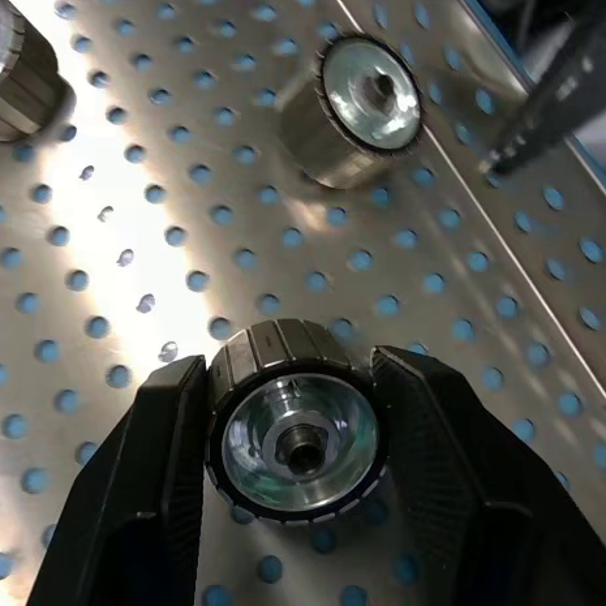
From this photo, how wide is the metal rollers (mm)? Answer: 33 millimeters
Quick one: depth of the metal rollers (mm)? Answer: 97 millimeters
